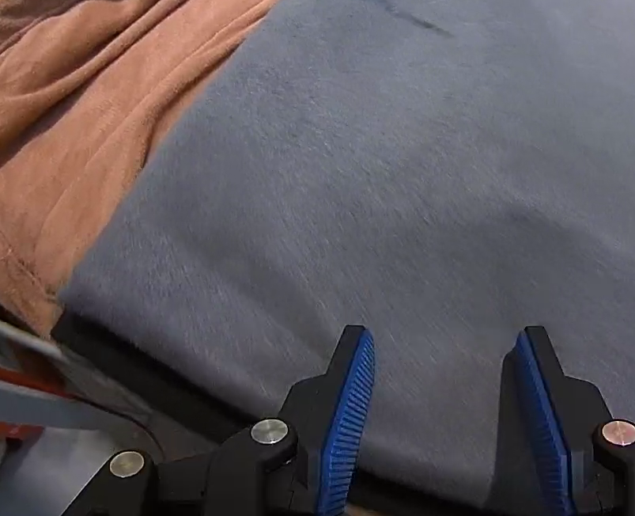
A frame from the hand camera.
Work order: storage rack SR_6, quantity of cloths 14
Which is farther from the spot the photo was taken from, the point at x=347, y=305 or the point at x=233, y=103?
the point at x=233, y=103
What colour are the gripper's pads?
Blue
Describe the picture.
A black two-jaw gripper with ribbed pads is held open over a smooth grey cloth, with a crumpled orange-brown cloth at the upper left.
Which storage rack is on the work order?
SR_6
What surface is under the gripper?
The gripper is over a soft, grey fabric surface with a dark edge.
